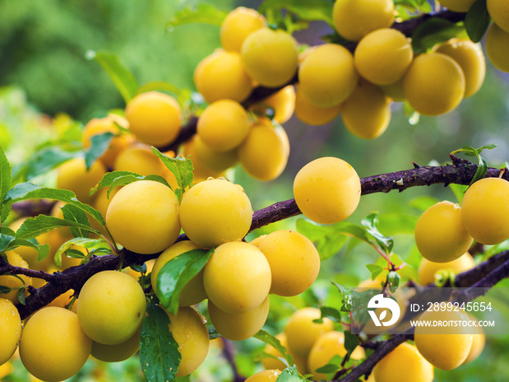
How far back from the lens is the serrated leaf at (50, 194)?
(1) 4.6 in
(2) 2.6 in
(3) 8.3 in
(4) 14.9 in
Answer:
(3) 8.3 in
What's the minimum gripper opening that fits around the serrated leaf at (50, 194)?
Answer:
0.8 in
